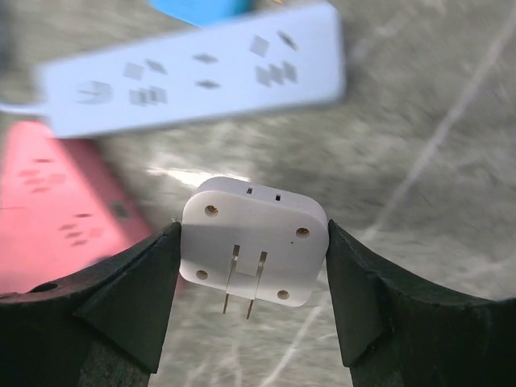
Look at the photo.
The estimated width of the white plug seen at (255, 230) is 6.3 centimetres.
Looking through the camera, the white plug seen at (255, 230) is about 13.5 centimetres away.
